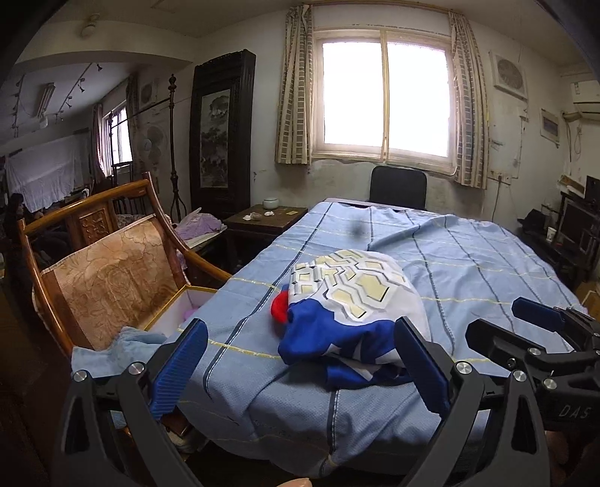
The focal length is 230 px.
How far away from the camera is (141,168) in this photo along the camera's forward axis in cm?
237.9

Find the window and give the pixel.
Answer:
(386, 97)

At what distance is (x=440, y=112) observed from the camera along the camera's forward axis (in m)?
1.263

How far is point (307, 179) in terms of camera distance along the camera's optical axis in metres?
1.816

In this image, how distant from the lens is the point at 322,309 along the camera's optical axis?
0.277m

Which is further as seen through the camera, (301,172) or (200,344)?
(301,172)

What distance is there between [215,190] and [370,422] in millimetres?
2078

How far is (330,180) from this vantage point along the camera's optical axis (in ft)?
5.757

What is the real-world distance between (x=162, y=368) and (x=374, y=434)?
8.50 inches

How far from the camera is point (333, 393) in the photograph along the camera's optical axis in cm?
21.8

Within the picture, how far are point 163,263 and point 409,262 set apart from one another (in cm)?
80.7

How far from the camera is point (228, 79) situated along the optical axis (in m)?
1.463

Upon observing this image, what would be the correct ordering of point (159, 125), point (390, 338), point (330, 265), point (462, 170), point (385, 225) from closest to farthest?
point (390, 338)
point (330, 265)
point (385, 225)
point (462, 170)
point (159, 125)

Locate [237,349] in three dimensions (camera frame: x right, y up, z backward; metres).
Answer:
(-0.084, -0.126, -0.278)

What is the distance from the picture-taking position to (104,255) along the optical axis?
539 mm

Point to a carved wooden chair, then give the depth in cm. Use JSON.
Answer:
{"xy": [113, 270], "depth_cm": 55.1}

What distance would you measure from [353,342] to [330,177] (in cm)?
169.5

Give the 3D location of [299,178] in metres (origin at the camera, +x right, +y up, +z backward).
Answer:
(-0.017, 0.631, -1.836)

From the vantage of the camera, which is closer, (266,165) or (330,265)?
(330,265)
